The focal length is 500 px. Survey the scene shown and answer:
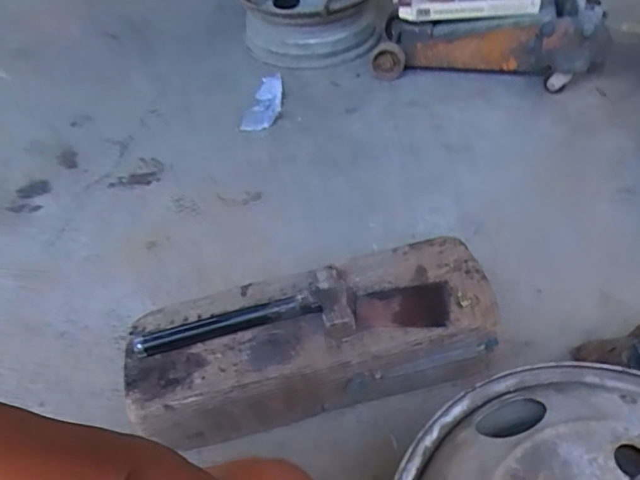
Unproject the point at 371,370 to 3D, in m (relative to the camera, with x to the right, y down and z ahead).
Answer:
(0.067, 0.171, 0.653)

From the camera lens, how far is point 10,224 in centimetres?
100.8

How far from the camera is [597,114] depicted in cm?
116.7

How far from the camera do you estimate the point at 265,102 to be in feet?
4.150

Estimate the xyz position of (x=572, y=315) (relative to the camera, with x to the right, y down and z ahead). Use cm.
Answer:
(41.7, 12.5, 82.3)

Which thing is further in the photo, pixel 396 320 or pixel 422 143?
pixel 422 143

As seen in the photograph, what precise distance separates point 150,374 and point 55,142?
78.2cm

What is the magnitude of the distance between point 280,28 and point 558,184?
0.800 metres

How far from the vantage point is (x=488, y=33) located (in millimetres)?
1272

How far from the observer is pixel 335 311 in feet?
1.998

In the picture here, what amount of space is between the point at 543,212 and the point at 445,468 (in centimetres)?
69.5

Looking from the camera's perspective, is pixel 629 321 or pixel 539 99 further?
pixel 539 99

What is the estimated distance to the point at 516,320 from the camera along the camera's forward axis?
0.789 meters

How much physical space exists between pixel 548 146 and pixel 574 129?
0.082m

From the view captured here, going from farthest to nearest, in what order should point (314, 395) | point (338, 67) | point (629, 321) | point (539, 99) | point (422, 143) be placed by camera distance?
point (338, 67)
point (539, 99)
point (422, 143)
point (629, 321)
point (314, 395)

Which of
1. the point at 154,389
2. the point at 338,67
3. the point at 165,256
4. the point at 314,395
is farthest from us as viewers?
the point at 338,67

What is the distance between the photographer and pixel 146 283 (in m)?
0.897

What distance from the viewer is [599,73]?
1213mm

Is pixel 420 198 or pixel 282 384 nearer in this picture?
pixel 282 384

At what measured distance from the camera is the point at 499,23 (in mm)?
1258

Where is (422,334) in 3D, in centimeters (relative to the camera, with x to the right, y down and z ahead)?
(13.1, 12.0, 63.2)

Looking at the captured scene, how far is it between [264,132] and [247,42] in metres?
0.244

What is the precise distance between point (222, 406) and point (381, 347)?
0.215 meters
